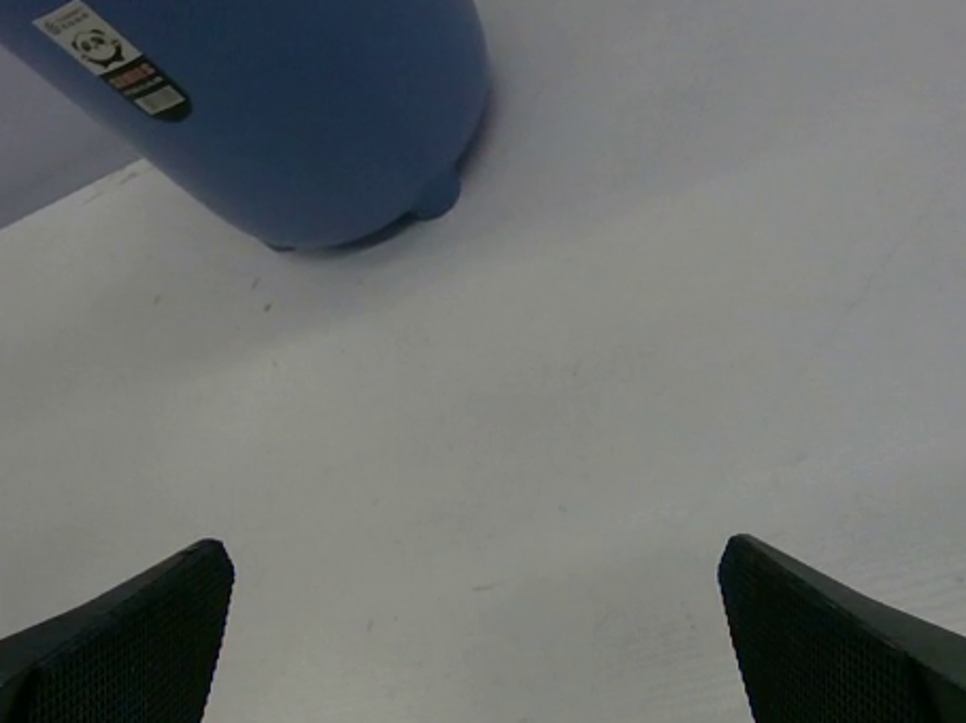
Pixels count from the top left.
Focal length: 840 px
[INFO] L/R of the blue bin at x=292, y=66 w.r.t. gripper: Left.
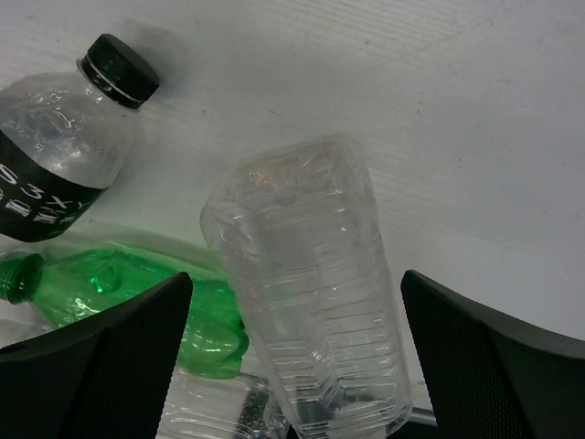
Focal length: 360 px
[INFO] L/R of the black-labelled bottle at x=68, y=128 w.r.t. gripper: Left.
